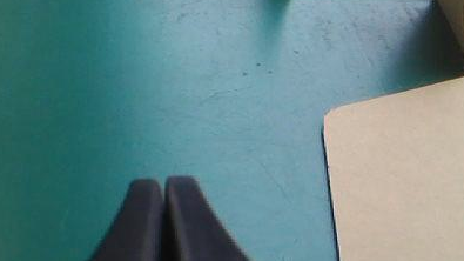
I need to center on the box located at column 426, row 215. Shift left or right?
right
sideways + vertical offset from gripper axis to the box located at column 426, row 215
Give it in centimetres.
right: 13.7; down: 10.4
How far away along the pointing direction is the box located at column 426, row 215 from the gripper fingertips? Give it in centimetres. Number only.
15.0
